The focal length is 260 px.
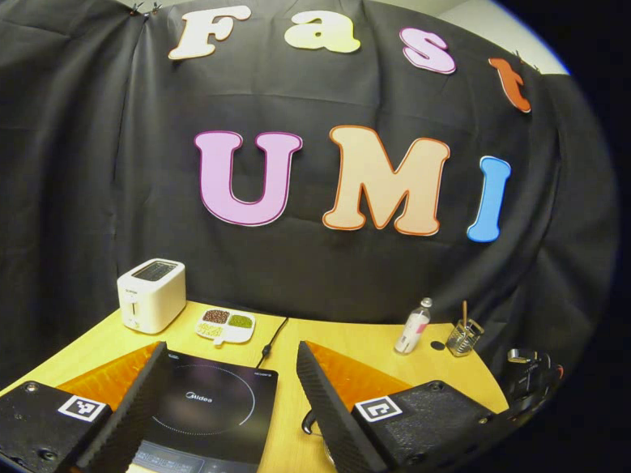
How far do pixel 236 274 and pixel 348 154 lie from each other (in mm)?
475

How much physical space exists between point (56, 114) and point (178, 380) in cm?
82.3

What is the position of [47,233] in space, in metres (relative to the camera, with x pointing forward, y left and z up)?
(0.416, 0.707, 0.004)

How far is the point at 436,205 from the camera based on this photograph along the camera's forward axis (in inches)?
25.97

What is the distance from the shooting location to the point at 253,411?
1.043 feet

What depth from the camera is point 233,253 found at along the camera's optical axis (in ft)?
2.24

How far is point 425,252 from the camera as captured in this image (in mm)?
695

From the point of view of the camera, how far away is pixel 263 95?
58.5 cm

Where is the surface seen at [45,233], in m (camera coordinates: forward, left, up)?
(0.410, 0.707, 0.004)

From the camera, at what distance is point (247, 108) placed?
0.59 meters

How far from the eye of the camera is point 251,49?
56.0cm

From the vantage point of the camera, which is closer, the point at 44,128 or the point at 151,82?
the point at 44,128

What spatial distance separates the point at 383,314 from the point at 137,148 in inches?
37.62

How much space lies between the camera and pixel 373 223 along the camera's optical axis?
0.68m

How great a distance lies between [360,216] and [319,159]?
190mm

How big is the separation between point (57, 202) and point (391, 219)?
0.93 metres

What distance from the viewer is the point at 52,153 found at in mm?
383

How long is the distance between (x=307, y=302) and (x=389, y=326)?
0.28 metres

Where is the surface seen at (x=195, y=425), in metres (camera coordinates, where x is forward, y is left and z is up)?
(0.253, 0.141, -0.320)
